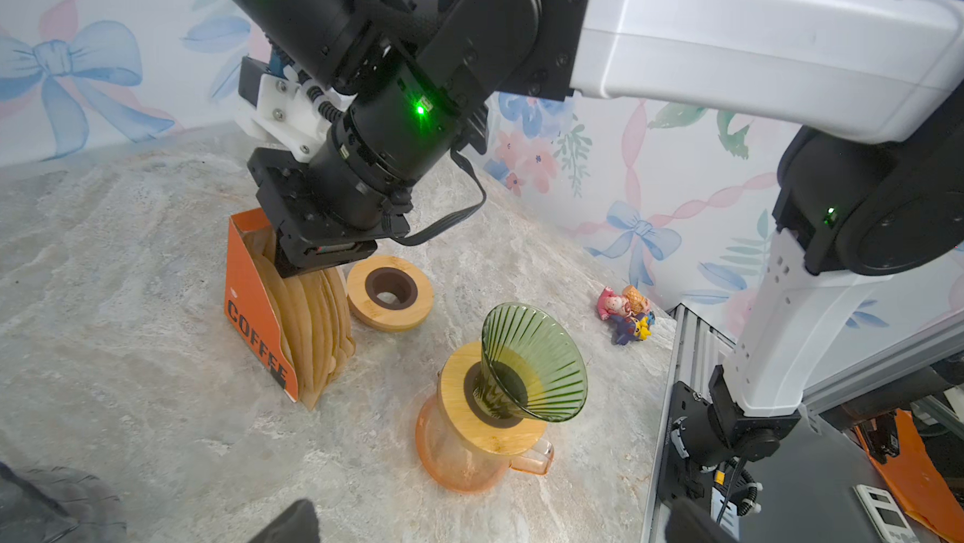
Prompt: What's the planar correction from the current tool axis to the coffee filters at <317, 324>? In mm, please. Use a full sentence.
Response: In the gripper frame, pointing the fingers straight at the coffee filters at <317, 324> calls for a shift of 154 millimeters left and 68 millimeters down.

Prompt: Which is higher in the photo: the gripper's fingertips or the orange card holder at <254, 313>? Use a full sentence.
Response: In the photo, the orange card holder at <254, 313> appears higher than the gripper's fingertips.

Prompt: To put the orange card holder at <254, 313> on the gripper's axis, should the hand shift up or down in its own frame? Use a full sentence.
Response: For pointing at the orange card holder at <254, 313>, the required vertical shift in the end effector's frame is down.

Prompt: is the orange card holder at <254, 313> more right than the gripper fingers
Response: No

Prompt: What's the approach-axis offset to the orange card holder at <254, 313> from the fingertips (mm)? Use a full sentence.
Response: Moving straight along its axis, the tool tip reaches the level of the orange card holder at <254, 313> after 220 millimeters.

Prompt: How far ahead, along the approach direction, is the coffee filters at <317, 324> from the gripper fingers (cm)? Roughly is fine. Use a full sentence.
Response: In the pointing direction, the distance still to close between the jaws and the coffee filters at <317, 324> is 22 centimeters.

